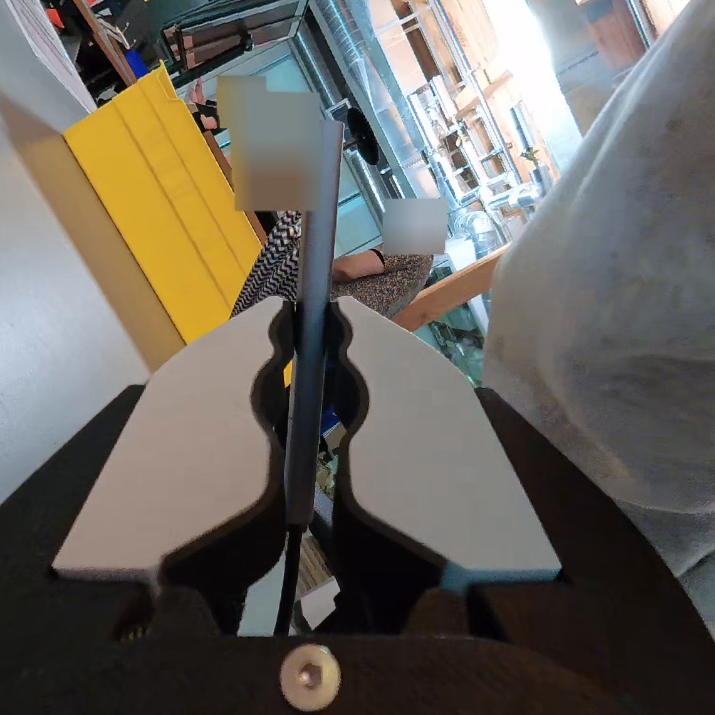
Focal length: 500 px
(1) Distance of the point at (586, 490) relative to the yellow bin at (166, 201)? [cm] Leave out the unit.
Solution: 41.8
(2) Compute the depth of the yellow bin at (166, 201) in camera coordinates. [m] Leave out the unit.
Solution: 0.411
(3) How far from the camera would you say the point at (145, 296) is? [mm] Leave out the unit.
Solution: 391
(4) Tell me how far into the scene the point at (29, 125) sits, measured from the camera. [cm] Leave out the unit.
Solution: 31.9
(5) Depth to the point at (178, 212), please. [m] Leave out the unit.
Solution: 0.414
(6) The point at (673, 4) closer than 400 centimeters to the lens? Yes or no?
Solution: Yes.
